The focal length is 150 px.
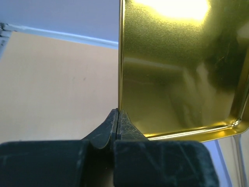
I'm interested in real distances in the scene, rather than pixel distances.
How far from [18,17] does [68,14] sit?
6.92 inches

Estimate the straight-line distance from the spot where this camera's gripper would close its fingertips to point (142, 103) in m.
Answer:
0.026

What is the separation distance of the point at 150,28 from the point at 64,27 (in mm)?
525

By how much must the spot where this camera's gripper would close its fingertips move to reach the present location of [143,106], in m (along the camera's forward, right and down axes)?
(0.010, 0.024, -0.005)

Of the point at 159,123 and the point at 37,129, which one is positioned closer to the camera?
the point at 159,123

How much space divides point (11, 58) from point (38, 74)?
0.321 ft

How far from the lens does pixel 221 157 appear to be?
508 millimetres

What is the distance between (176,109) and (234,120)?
9.1 cm

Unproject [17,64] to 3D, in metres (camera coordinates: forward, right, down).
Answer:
(0.462, -0.331, -0.097)

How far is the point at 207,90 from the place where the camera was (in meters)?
0.178

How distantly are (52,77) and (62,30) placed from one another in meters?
0.211

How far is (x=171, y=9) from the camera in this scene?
140mm

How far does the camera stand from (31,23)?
543 millimetres

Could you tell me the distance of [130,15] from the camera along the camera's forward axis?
0.131 metres

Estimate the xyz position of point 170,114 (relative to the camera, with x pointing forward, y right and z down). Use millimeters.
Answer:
(173, 51, 22)

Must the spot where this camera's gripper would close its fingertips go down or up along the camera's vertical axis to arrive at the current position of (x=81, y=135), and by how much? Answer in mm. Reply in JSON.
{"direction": "down", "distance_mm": 93}

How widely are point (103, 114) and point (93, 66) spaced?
0.182m

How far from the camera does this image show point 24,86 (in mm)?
437

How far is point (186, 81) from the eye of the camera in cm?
16.8

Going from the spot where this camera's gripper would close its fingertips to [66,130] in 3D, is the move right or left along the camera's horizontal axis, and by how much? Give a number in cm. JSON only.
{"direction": "left", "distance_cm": 15.8}

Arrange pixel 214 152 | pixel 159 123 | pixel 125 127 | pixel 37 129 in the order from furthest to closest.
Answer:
pixel 214 152 → pixel 37 129 → pixel 159 123 → pixel 125 127

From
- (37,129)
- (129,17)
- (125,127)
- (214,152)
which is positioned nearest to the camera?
(125,127)

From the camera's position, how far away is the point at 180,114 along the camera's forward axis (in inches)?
6.96

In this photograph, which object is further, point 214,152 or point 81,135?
point 214,152

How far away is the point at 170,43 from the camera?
14.9 cm

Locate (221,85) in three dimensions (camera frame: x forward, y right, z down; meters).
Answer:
(0.182, 0.116, -0.012)
